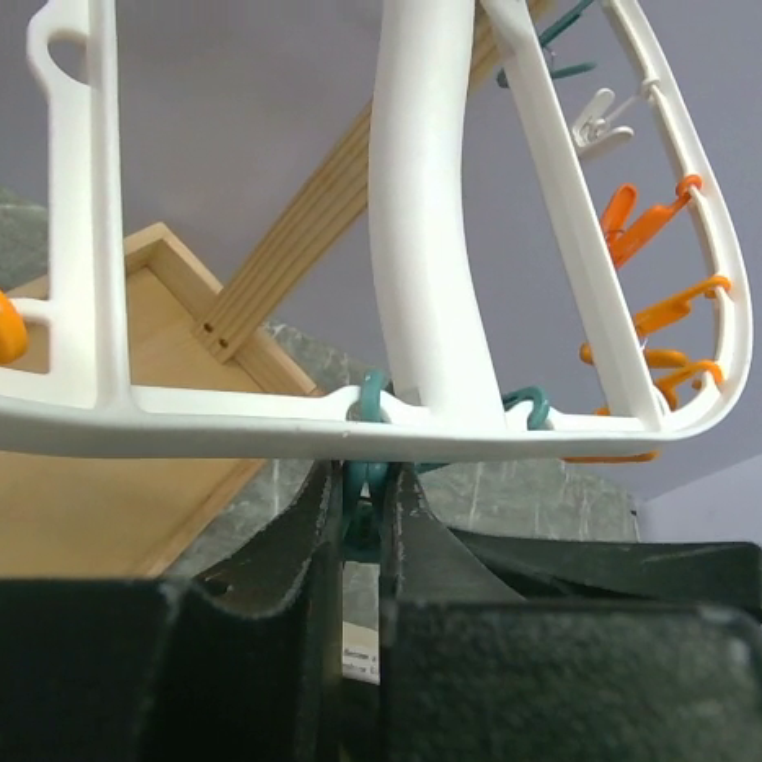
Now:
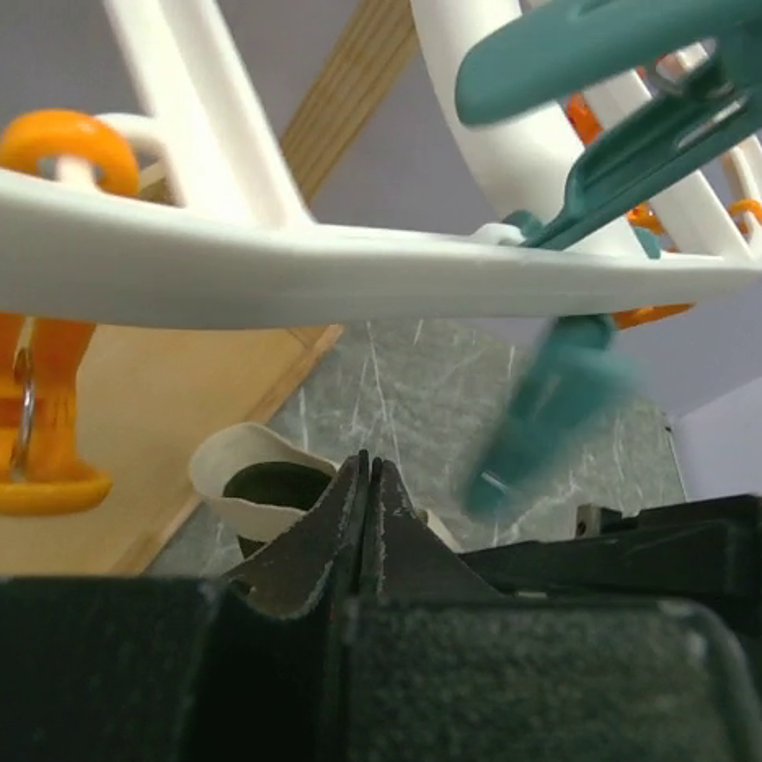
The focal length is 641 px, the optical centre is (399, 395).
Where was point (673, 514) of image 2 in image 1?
moved
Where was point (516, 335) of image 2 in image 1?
hidden
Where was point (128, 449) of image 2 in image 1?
[96, 508]
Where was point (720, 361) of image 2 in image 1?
[686, 450]
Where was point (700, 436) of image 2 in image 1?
[664, 521]
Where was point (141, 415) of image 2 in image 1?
[113, 474]
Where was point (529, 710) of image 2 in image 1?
on the gripper
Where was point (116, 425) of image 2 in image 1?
[87, 482]
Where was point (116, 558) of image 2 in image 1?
hidden
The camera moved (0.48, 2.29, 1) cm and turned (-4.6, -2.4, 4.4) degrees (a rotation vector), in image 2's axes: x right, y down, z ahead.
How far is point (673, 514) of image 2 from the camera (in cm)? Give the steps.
Same point in image 1: it moved, so can't triangulate
Depth: about 20.8 cm
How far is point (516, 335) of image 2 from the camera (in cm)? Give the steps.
Same point in image 1: hidden, so can't triangulate
Depth: about 87.5 cm
